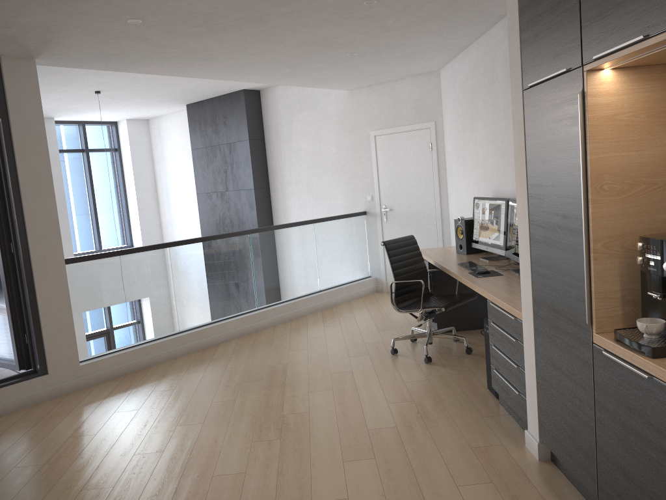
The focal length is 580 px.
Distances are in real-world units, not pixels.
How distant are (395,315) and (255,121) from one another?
3985 mm

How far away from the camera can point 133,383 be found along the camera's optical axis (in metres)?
4.89

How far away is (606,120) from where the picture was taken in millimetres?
2212

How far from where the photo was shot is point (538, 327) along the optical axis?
290 centimetres

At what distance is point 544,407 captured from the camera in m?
2.91

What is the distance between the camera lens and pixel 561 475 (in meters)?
2.86

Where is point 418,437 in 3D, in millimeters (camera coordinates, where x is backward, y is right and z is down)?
(-3418, 507, 1108)

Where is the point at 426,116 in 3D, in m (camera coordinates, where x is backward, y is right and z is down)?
(-6.90, 1.12, -1.59)

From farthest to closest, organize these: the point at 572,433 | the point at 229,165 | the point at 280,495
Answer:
the point at 229,165, the point at 280,495, the point at 572,433

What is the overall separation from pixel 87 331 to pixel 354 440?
2755 millimetres

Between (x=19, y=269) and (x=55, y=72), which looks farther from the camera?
(x=55, y=72)

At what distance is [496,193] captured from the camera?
513 centimetres

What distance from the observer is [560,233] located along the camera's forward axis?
253 centimetres

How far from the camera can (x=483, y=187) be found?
216 inches

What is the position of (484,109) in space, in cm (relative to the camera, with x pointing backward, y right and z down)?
(-525, 138, -128)

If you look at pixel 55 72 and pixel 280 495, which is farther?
pixel 55 72

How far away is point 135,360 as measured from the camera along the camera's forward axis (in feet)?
17.1

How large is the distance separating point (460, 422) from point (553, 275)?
4.37 ft

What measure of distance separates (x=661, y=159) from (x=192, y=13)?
2911mm

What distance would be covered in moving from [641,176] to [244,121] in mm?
7073

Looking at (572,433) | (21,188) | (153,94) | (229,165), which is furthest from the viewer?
(229,165)

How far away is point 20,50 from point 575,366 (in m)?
4.27

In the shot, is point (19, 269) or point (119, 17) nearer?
point (119, 17)
